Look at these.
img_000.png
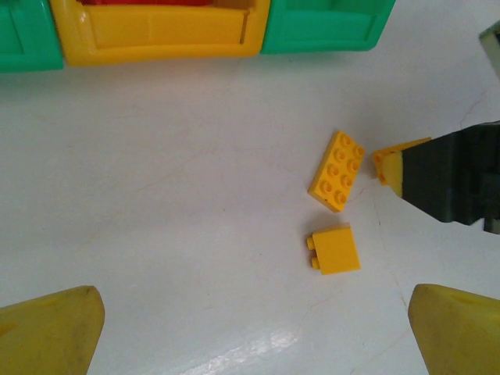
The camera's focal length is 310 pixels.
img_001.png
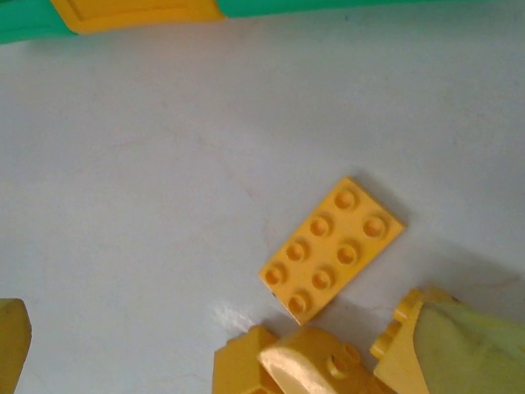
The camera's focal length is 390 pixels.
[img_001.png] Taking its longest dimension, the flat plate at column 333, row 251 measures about 63 mm.
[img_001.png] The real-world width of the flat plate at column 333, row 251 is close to 31 mm.
